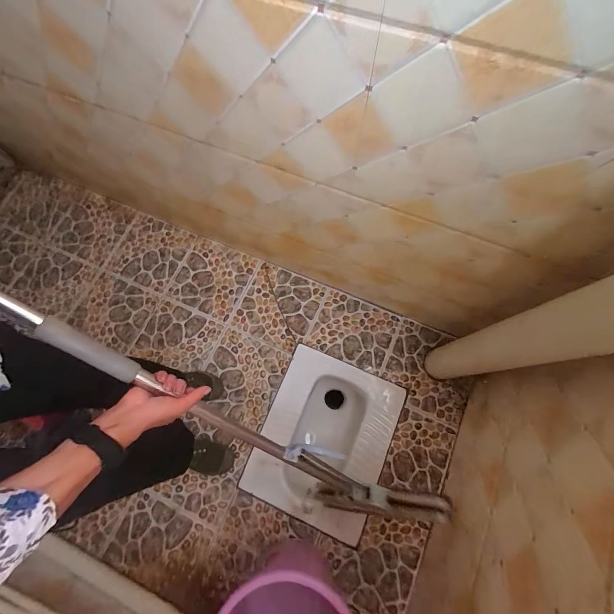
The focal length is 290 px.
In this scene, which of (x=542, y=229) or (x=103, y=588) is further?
(x=103, y=588)

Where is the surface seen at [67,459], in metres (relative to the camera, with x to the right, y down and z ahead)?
(-0.279, 0.177, 0.344)

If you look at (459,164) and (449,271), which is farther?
(449,271)

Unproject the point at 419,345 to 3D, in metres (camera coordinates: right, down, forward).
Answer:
(0.419, 0.146, 1.104)

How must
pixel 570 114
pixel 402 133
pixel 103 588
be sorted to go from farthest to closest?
1. pixel 103 588
2. pixel 402 133
3. pixel 570 114

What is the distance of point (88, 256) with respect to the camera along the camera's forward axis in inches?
50.49

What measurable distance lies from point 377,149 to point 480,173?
0.556 ft

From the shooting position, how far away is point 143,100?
0.651 meters

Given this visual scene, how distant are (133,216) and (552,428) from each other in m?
1.637

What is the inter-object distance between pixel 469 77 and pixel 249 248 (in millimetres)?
942

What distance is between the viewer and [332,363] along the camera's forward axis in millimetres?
1118

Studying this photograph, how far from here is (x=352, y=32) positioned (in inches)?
14.49

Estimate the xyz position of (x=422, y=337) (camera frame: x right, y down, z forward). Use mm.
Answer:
(436, 116, 1112)

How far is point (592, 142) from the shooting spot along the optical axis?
0.363 metres

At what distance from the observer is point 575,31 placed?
0.301m

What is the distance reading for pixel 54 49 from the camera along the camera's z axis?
2.026 feet

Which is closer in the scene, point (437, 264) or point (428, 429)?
point (437, 264)

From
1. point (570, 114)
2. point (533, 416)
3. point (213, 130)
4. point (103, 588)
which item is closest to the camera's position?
point (570, 114)

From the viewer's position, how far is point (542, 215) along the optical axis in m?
0.486

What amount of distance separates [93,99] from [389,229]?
79.0 cm

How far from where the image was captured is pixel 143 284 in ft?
4.067

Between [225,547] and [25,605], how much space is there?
0.497 meters

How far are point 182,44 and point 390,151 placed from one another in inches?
14.91
